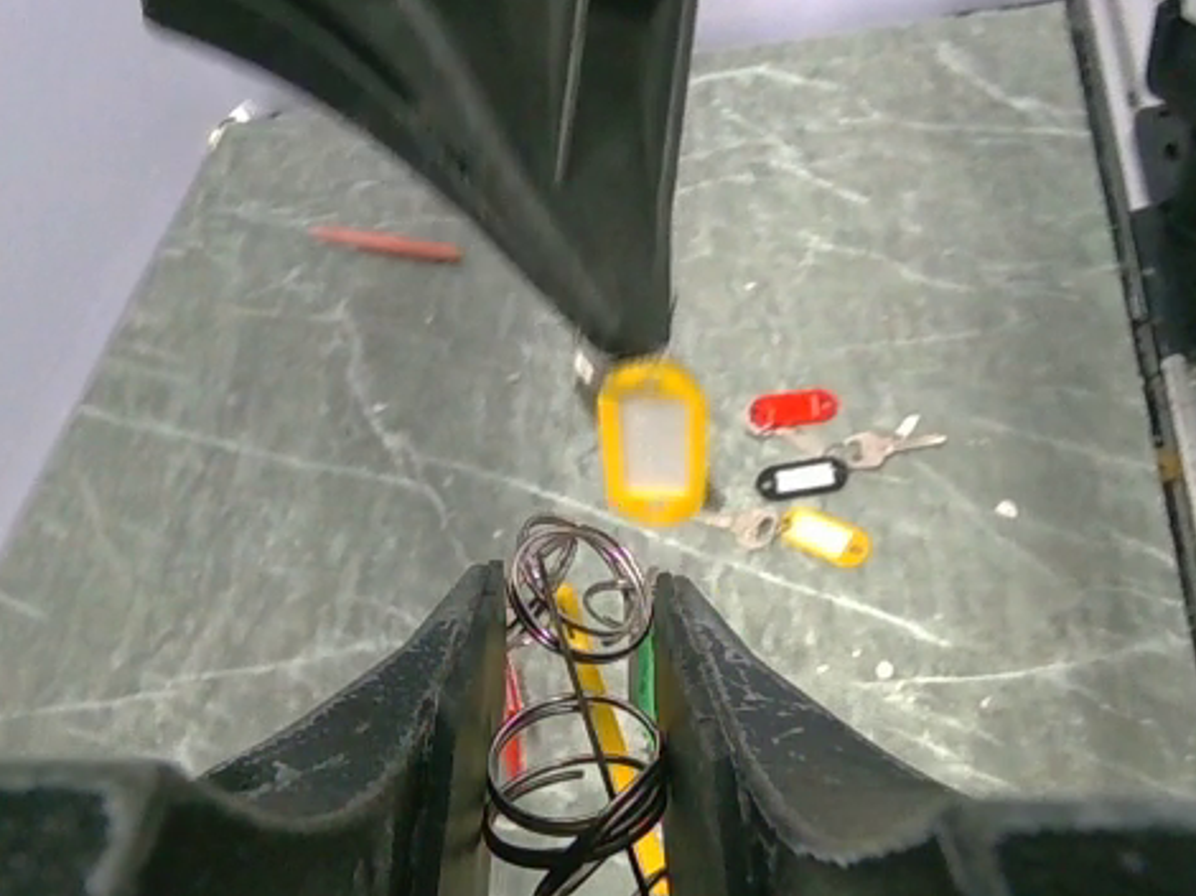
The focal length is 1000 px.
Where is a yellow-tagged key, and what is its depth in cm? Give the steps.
Pixel: (810, 530)
Endpoints: (782, 518), (868, 555)
Size in pixels = √((868 − 782)² + (555 − 518)²) = 94 px
Real size ≈ 4.8 cm
Depth = focal length × real size ÷ size in pixels = 1000 × 4.8 ÷ 94 = 51.1 cm
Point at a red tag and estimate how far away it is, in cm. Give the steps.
Pixel: (797, 408)
Endpoints: (748, 416), (836, 401)
Size in pixels = √((836 − 748)² + (416 − 401)²) = 89 px
Real size ≈ 5.0 cm
Depth = focal length × real size ÷ size in pixels = 1000 × 5.0 ÷ 89 = 56.2 cm
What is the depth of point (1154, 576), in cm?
46.5
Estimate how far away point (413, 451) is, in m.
0.628
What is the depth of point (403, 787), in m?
0.074
